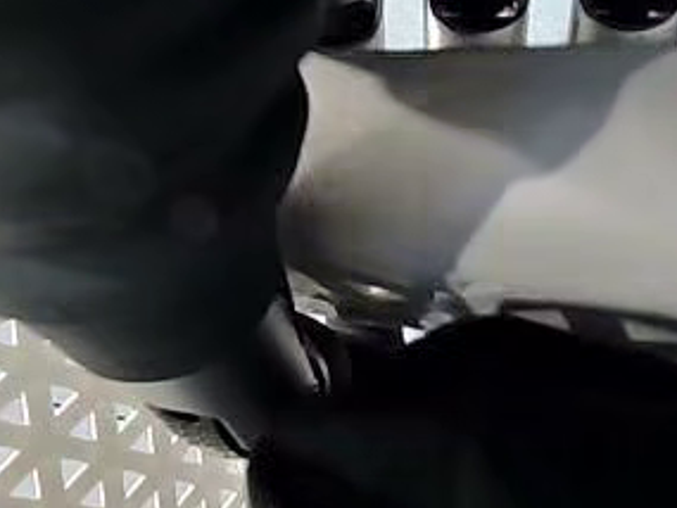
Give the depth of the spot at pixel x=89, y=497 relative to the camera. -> 0.173 metres
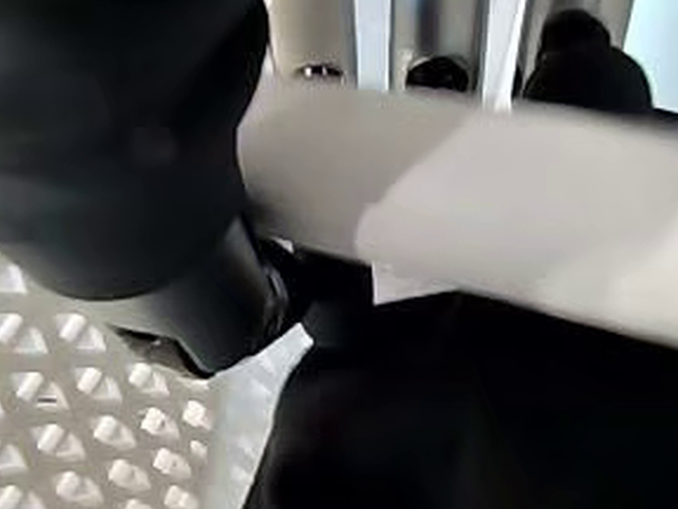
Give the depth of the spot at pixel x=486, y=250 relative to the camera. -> 0.095 metres
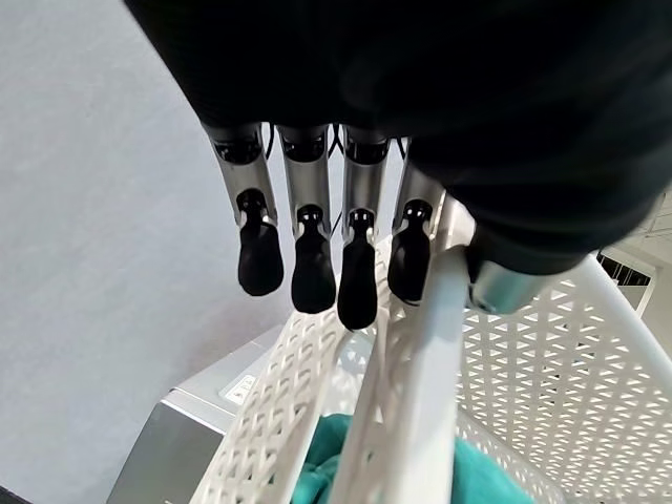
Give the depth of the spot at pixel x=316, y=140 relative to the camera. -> 0.103 metres
